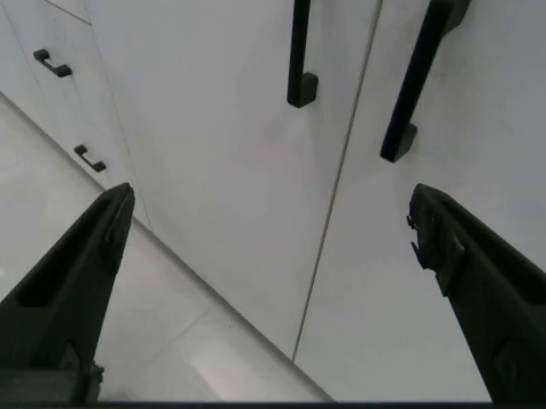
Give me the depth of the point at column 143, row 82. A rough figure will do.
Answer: Roughly 46 cm.
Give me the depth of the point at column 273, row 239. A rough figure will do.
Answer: Roughly 44 cm.
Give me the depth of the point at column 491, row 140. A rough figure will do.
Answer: Roughly 20 cm.
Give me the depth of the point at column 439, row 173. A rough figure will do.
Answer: Roughly 23 cm.
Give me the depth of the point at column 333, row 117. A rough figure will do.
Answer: Roughly 27 cm.
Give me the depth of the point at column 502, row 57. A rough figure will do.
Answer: Roughly 18 cm.
